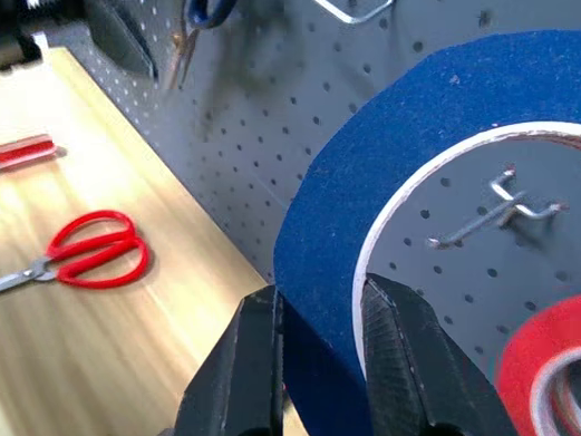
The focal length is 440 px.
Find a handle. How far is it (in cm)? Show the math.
Location: (124, 240)
Edge pixels: (58, 268), (136, 236)
Span in pixels = sqrt((136 - 58)**2 + (268 - 236)**2) = 84 px
Actual span ~ 7.6 cm
Distance = focal length * actual span / span in pixels = 440 * 7.6 / 84 = 39.8 cm
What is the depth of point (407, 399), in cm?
6.4
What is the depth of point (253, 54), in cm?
32.3
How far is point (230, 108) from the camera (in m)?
0.38
